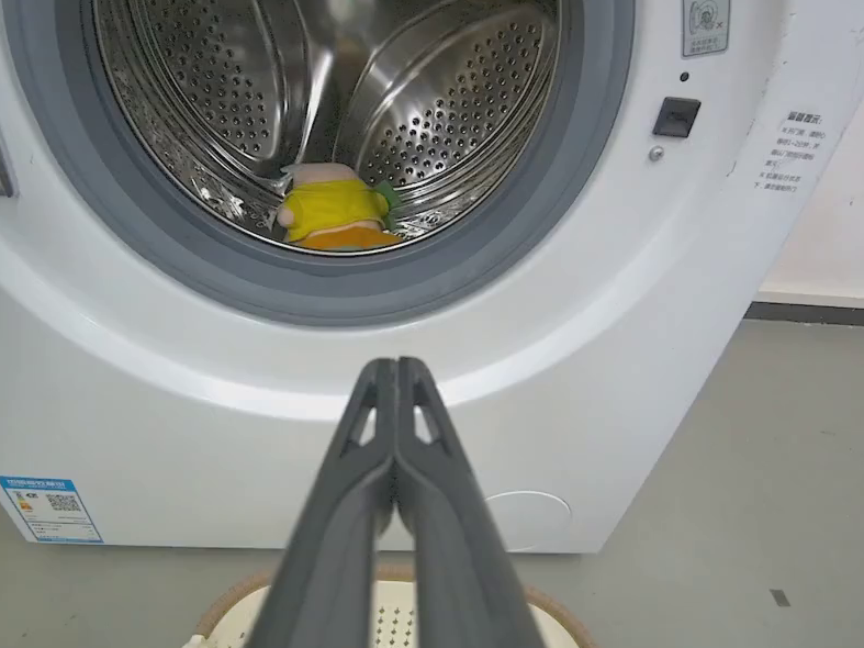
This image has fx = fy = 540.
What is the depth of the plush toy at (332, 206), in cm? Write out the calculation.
Actual span ≈ 11.5 cm
Endpoints: (281, 206), (390, 206)
Span in the image = 390 − 281 = 109 px
Depth = focal length × actual span / span in the image = 540 × 11.5 / 109 = 57.0 cm
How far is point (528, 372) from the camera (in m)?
0.410
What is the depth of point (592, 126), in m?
0.313
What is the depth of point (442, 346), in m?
0.416
